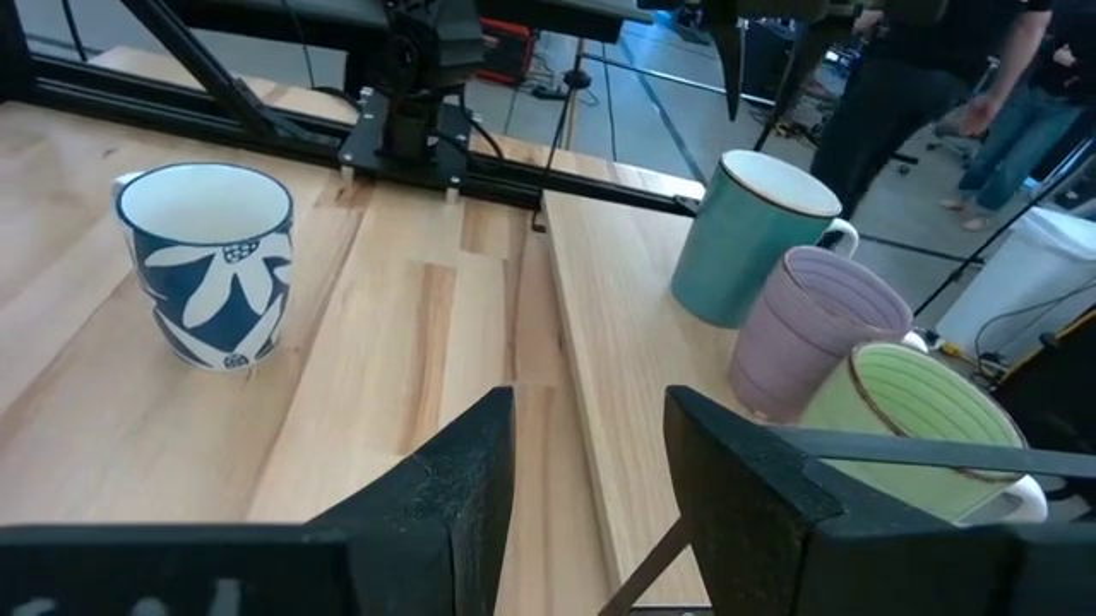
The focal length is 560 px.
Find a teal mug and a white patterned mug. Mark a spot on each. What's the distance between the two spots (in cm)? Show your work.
Teal mug: at (771, 207), depth ≈ 38.3 cm
White patterned mug: at (202, 211), depth ≈ 33.5 cm
Offset across the image ≈ 36.5 cm
Depth offset = 38.3 − 33.5 = 4.8 cm
Straight-line distance = √(offset across the image² + depth offset²) = √(36.5² + 4.8²) = 36.8 cm
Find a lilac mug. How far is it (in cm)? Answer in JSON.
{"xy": [827, 308], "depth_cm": 31.8}
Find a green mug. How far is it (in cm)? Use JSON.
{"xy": [893, 392], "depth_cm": 29.1}
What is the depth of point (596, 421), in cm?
34.7
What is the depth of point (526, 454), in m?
0.368
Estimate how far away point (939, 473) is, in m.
0.237
